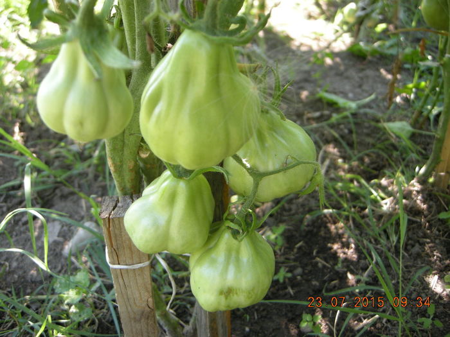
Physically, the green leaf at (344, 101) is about 0.099 m in length.
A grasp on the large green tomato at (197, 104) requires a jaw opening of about 0.087 m.
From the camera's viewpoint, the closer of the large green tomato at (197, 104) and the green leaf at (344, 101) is the large green tomato.
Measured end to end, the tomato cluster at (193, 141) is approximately 0.204 m.
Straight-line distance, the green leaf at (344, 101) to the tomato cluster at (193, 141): 0.780 m.
